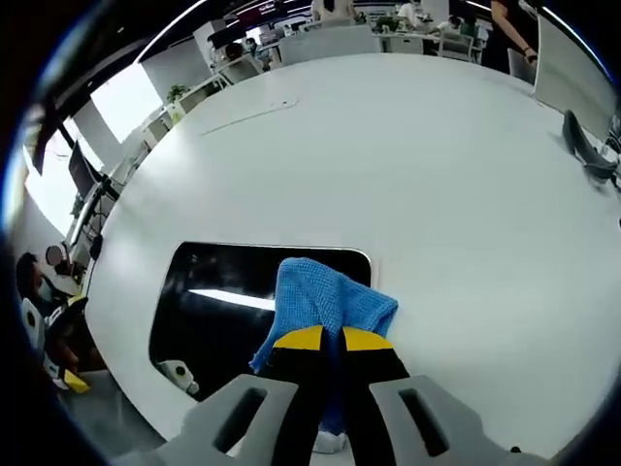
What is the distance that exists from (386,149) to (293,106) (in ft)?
0.84

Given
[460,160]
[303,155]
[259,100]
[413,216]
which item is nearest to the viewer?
[413,216]

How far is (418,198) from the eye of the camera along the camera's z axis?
0.571 feet

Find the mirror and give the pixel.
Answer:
(228, 306)

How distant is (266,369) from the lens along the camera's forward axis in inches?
2.58

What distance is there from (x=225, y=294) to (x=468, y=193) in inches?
9.87

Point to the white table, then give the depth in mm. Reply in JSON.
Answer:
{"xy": [437, 194], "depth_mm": 171}

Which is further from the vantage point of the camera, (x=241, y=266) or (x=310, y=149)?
(x=310, y=149)

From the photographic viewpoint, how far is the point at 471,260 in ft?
0.43

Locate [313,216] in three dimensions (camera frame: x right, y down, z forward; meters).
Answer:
(-0.007, -0.019, 0.190)

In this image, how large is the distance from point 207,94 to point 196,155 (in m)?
4.17

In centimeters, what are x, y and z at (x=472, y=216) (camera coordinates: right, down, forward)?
(13.9, -1.9, 15.1)

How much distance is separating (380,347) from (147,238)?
1.217 ft

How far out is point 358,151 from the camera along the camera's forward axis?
22.7 centimetres

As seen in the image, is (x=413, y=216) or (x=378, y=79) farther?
(x=378, y=79)

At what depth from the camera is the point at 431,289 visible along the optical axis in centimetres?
13.1

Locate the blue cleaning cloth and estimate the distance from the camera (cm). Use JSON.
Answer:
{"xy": [324, 296], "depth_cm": 11.7}

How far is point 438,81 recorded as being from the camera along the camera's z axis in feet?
1.12

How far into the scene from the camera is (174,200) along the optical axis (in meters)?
0.29

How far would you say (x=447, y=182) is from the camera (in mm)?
176
